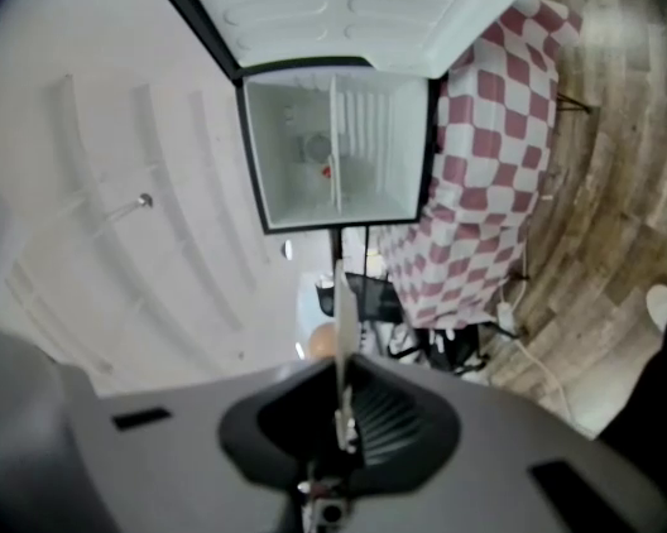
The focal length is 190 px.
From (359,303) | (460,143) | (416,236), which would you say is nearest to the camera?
(460,143)

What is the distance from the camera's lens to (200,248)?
10.521 feet

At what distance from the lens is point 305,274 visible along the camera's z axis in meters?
3.760

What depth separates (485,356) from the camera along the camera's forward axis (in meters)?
1.042

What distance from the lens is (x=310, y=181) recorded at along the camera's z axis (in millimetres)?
630

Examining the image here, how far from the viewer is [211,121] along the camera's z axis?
8.346 feet

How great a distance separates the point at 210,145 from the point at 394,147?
3.765 meters

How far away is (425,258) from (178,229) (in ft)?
11.971

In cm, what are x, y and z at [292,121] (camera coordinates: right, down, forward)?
(-13.3, -45.6, 51.0)

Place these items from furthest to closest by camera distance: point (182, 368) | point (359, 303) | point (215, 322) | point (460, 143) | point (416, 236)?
point (215, 322) → point (182, 368) → point (359, 303) → point (416, 236) → point (460, 143)

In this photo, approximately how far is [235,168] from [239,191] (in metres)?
0.433

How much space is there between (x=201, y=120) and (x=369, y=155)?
149.04 inches

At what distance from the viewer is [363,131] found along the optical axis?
0.539 meters

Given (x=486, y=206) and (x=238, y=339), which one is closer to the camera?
(x=486, y=206)

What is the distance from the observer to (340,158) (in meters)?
0.591

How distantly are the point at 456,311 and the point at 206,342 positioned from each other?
3.765 metres

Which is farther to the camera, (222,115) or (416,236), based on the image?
(222,115)

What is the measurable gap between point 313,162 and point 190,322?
3.377 meters

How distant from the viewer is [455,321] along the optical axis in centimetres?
66.8

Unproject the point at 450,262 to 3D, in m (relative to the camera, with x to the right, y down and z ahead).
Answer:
(0.341, -0.013, 0.501)

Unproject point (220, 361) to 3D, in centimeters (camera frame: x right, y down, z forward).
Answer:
(-210.2, 176.5, 303.6)

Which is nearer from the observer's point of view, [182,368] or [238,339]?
[182,368]

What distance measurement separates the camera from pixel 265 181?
0.452 m
